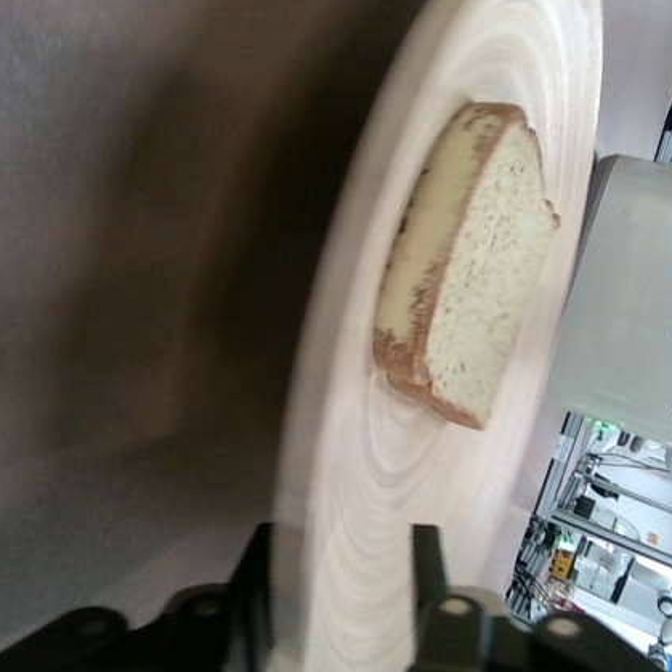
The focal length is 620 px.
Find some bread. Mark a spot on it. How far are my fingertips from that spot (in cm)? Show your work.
Where the fingertips would meet: at (347, 583), depth ≈ 16.4 cm
Bread: at (480, 222), depth ≈ 17.7 cm
Forward = object depth - fingertip depth = 17.7 - 16.4 = 1.3 cm
Right of the fingertips ≈ 3.7 cm
Down from the fingertips ≈ -9.8 cm
Distance = sqrt(forward^2 + right^2 + down^2) = sqrt(1.3^2 + 3.7^2 + (-9.8)^2) = 10.6 cm
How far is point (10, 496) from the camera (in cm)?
11.7
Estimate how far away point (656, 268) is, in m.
0.550
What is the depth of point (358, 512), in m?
0.201
